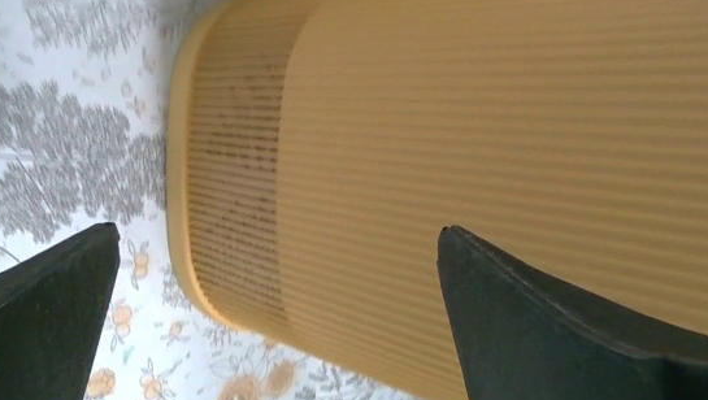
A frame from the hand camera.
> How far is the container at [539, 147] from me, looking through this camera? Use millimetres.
207 millimetres
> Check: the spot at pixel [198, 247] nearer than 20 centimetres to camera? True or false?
false
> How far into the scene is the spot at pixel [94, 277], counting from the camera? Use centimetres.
12.6 centimetres
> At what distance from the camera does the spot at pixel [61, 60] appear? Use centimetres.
29.6 centimetres
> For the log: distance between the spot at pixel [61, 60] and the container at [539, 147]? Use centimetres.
25.5 centimetres
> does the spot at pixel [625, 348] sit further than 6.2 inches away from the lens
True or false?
false
